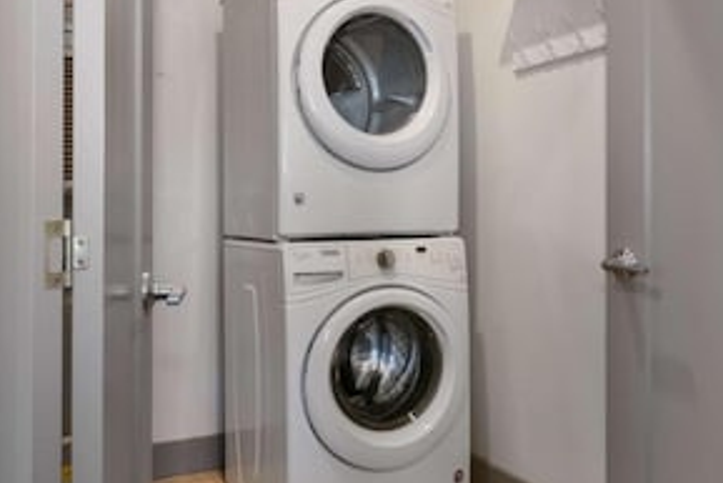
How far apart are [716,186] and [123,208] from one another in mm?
1009

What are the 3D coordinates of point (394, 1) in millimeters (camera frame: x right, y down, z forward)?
(108, -754, 2255)

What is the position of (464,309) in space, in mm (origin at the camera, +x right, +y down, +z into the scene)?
(338, 217, 2328)

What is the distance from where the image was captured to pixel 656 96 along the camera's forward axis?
4.62 ft

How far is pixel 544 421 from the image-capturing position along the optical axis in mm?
2268

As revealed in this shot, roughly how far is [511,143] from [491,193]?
0.22 metres

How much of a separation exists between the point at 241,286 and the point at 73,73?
171 cm

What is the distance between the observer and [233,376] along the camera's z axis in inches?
105

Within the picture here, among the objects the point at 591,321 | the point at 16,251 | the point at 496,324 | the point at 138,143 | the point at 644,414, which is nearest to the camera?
the point at 16,251

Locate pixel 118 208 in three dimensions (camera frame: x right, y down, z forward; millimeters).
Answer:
(-323, -45, 1001)

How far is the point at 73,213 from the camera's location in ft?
2.84

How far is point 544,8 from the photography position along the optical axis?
2227mm

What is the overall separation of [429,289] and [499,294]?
365 mm

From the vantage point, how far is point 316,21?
2177mm

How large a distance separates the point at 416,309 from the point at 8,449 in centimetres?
149

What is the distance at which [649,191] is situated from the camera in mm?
1430

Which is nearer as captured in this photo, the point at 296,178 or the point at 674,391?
the point at 674,391

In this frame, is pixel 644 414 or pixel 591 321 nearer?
pixel 644 414

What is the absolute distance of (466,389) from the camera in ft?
7.68

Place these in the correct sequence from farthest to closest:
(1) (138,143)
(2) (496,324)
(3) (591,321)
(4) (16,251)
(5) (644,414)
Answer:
(2) (496,324)
(3) (591,321)
(5) (644,414)
(1) (138,143)
(4) (16,251)

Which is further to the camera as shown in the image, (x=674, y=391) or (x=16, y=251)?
(x=674, y=391)

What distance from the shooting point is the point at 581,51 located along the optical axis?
2.07 m

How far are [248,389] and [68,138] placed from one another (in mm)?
1674
